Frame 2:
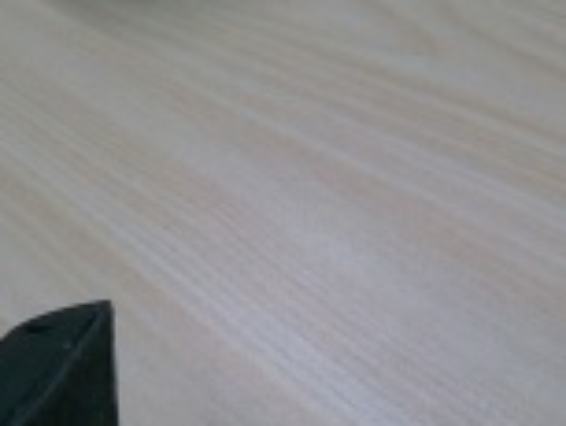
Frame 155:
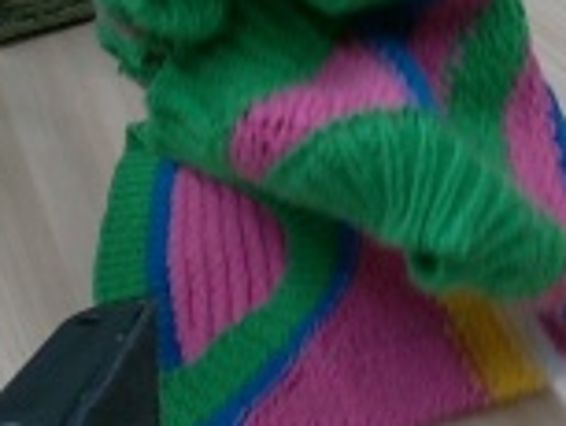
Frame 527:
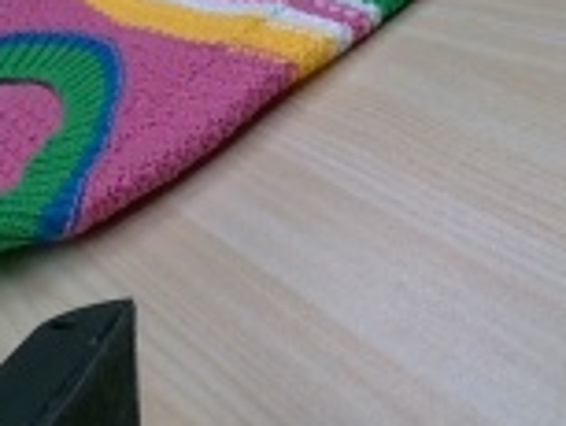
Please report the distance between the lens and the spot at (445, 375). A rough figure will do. 143 mm
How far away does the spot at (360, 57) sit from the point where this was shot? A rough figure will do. 224 mm
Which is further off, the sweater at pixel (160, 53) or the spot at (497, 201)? the sweater at pixel (160, 53)
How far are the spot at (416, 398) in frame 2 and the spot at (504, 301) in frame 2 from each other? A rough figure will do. 29 mm
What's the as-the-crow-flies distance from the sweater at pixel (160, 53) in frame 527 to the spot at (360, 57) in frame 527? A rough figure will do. 60 mm
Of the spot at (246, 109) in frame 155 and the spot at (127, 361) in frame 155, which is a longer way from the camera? the spot at (246, 109) in frame 155
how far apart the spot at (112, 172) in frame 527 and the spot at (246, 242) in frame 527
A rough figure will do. 41 mm
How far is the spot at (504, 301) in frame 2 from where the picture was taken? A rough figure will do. 159 mm
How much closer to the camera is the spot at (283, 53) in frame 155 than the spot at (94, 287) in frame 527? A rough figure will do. 46 mm
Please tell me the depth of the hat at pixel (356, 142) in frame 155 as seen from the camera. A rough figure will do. 139 mm
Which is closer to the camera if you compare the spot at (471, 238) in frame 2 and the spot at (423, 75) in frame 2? the spot at (471, 238) in frame 2
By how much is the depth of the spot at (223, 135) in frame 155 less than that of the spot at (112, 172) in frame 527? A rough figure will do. 56 mm
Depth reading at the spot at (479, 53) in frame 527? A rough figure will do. 207 mm
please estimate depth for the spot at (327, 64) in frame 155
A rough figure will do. 144 mm
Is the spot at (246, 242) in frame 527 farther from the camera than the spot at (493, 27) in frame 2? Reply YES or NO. NO
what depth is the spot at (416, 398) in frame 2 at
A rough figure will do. 146 mm
